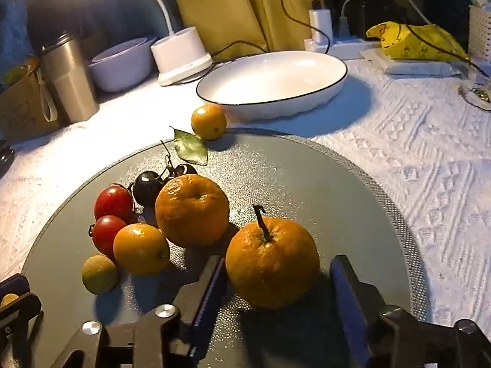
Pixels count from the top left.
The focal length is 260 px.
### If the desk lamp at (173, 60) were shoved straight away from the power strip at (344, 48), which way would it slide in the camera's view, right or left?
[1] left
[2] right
1

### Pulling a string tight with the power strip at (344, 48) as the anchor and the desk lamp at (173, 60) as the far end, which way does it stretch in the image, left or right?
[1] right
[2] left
2

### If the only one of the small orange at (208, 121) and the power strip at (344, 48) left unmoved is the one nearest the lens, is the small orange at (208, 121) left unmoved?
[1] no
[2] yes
2

